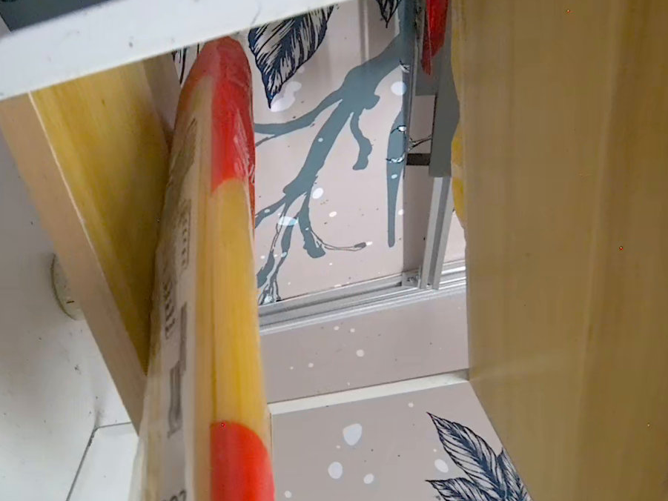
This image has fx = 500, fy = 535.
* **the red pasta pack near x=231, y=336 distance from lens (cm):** 11
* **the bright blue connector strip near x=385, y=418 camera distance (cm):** No bright blue connector strip in view.
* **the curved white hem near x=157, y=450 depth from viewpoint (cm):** Not visible.
